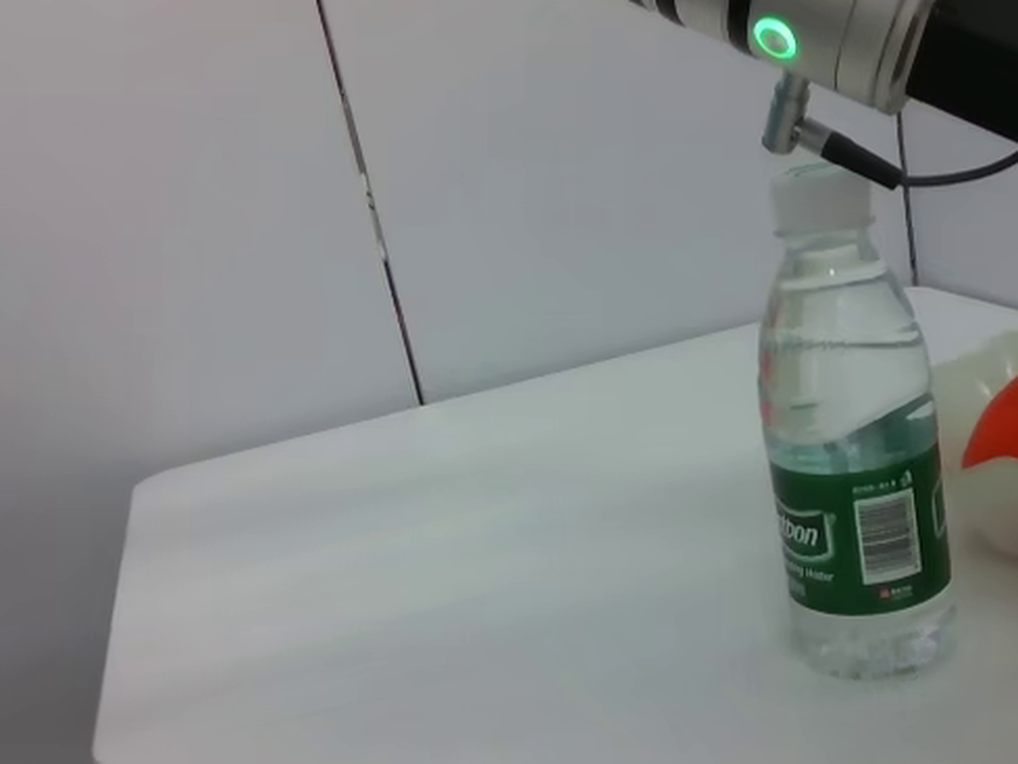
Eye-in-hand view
How broad is the bottle located at x=848, y=377?
6 cm
Determine the length of the bottle located at x=848, y=377.
18 cm
Checking: how far is the bottle located at x=848, y=377 from my camera right now?
41 cm
